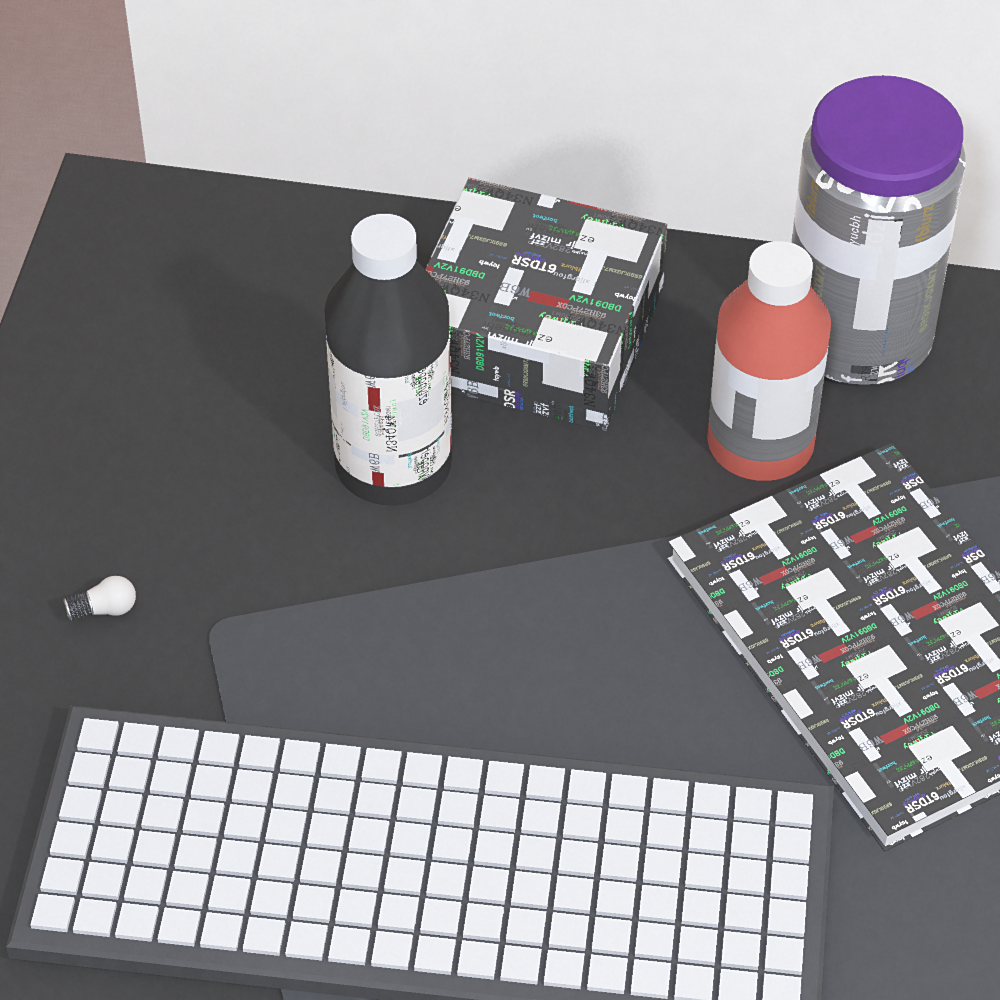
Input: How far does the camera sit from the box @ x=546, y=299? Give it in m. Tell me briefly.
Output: 1.44 m.
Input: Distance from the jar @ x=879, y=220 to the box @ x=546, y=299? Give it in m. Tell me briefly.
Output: Best guess: 0.18 m.
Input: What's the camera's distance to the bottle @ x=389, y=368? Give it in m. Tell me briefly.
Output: 1.34 m or so.
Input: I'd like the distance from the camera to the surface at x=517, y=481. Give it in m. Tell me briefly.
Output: It's roughly 1.43 m from the lens.
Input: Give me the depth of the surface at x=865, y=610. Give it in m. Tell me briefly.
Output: 1.36 m, roughly.
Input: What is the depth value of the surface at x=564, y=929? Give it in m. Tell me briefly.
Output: That's 1.25 m.
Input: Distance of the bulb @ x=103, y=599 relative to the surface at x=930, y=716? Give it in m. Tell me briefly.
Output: About 0.40 m, straight-line.
